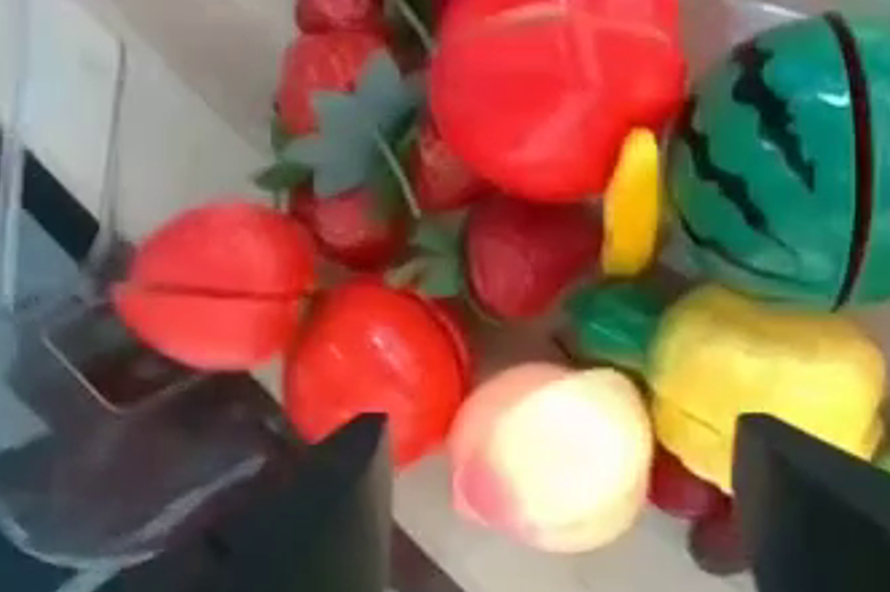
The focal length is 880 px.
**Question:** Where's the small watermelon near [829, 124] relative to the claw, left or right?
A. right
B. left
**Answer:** A. right

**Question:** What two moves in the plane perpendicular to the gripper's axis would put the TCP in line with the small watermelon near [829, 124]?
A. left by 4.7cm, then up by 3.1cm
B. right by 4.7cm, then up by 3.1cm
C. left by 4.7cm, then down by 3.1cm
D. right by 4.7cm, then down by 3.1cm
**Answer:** B. right by 4.7cm, then up by 3.1cm

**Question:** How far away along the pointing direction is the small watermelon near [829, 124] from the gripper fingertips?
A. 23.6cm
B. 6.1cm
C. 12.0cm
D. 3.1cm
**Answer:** B. 6.1cm

